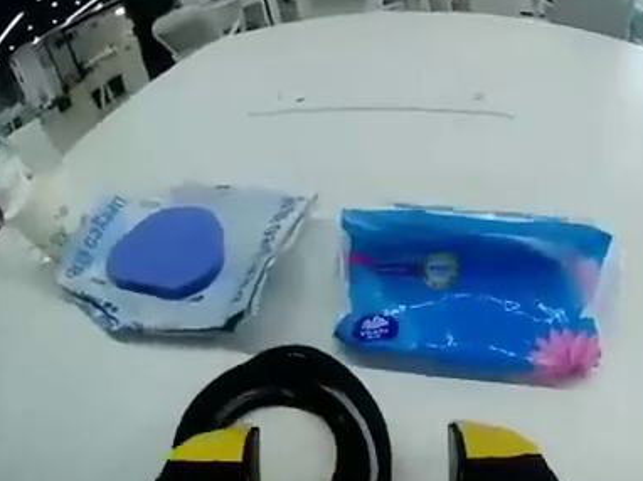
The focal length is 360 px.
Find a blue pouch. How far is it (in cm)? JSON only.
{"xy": [473, 293], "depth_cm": 15.9}
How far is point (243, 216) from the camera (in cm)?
22.6
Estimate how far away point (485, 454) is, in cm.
8.3
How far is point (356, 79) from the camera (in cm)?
39.0
